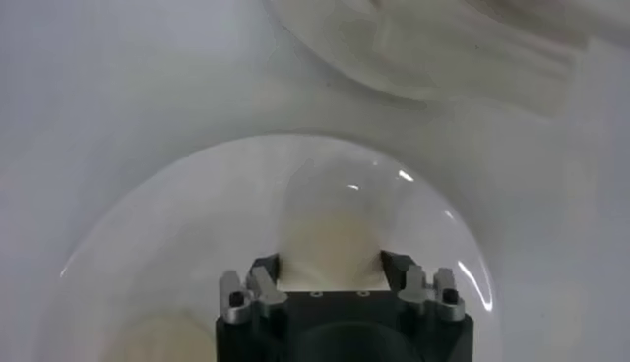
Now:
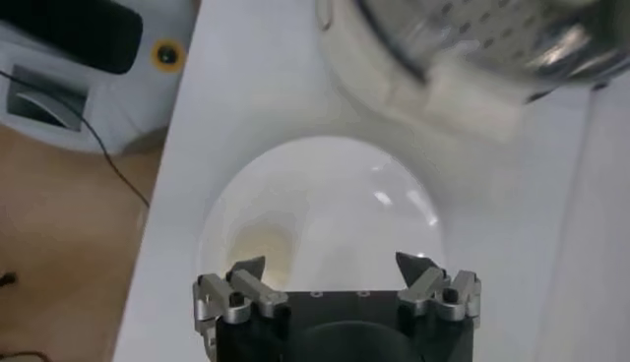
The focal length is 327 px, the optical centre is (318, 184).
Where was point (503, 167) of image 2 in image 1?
[587, 164]
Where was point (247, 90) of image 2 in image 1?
[124, 63]
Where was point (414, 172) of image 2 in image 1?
[439, 185]
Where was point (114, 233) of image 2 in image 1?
hidden
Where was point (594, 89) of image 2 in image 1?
out of view
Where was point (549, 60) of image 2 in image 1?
out of view
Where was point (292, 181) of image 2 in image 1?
[218, 222]
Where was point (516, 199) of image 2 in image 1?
[612, 215]
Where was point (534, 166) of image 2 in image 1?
out of view
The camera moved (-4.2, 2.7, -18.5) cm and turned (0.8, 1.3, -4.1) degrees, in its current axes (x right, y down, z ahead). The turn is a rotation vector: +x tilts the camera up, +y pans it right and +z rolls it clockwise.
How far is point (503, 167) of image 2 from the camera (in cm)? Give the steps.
In image 1: (587, 164)
Lens distortion: small
With the camera's turn undone = (587, 164) rotated by (-0.8, -1.3, 4.1) degrees = (575, 188)
Disparity in x = 575 - 503 = 72 px
Pixels from centre = 575 - 318 = 257 px
Depth = (focal length * move right - pixels from centre * move ahead) / disparity = (327 * (-4.2) - 257 * (-18.5)) / 72 = (-1373.4 - (-4754.5)) / 72 = 3381.1 / 72 = 47.0 cm
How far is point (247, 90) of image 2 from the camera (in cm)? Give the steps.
In image 1: (124, 63)
Lens distortion: small
With the camera's turn undone = (124, 63) rotated by (-0.8, -1.3, 4.1) degrees = (124, 53)
Disparity in x = 124 - 247 = -123 px
Pixels from centre = 124 - 318 = -194 px
Depth = (focal length * move right - pixels from centre * move ahead) / disparity = (327 * (-4.2) - (-194) * (-18.5)) / (-123) = (-1373.4 - 3589) / (-123) = -4962.4 / (-123) = 40.3 cm
